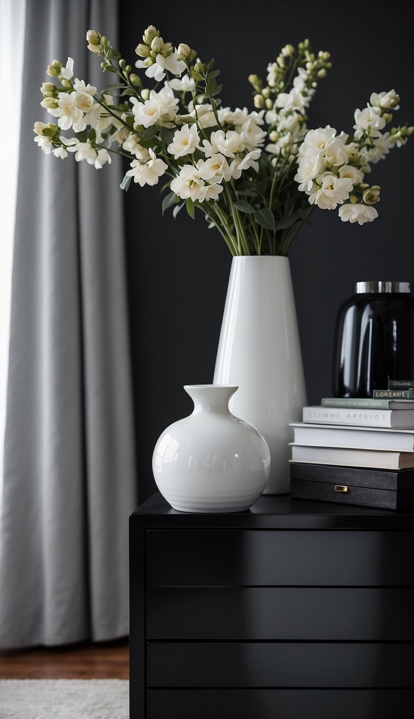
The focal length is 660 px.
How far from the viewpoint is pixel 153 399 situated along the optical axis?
2.19 meters

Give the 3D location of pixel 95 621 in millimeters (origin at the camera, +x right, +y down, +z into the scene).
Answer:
(-343, 806, 2027)

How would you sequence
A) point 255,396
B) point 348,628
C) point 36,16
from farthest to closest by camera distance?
point 36,16 > point 255,396 > point 348,628

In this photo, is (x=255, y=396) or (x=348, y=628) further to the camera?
(x=255, y=396)

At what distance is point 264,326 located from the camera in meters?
1.40

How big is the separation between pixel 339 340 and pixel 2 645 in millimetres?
1427

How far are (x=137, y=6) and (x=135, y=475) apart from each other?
60.2 inches

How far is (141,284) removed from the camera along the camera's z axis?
7.21ft

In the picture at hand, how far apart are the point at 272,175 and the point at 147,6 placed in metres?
1.08

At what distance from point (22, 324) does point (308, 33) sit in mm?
1308

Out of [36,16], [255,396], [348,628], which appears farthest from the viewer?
[36,16]

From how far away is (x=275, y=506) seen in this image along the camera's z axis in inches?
49.6

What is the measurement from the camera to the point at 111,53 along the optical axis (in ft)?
4.04

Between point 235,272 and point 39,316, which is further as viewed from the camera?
point 39,316

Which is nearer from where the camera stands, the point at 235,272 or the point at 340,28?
the point at 235,272

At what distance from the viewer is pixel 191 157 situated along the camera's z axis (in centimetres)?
131

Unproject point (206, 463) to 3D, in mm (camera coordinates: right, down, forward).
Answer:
(-1, 184, 1160)

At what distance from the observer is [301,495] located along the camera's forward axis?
1.33m

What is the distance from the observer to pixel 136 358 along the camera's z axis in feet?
7.20

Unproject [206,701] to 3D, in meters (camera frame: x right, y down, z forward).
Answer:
(0.00, 0.61, 1.18)

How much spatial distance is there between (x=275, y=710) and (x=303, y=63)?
1.80 m

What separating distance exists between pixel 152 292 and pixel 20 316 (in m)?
0.43

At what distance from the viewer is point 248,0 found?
2133mm
